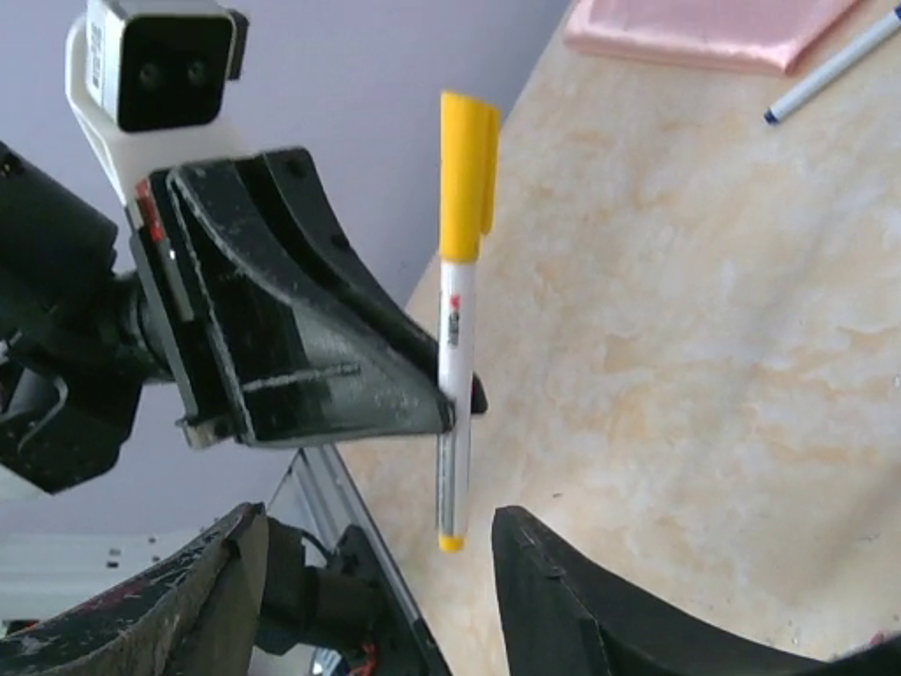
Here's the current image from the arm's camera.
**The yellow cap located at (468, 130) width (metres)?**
0.013 m

